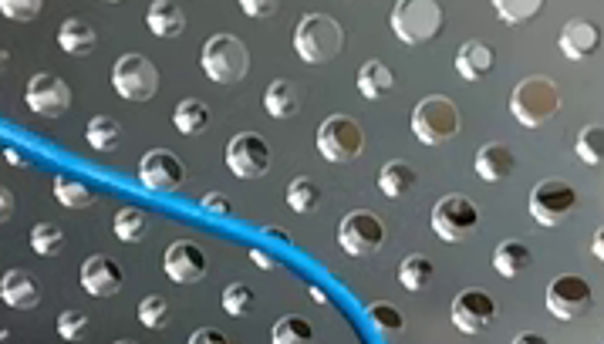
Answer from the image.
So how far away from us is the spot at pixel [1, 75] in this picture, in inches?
Maybe 8.9 in.
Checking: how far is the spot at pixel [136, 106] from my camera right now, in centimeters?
Depth: 21.8 cm.
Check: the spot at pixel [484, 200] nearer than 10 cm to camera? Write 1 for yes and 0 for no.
0
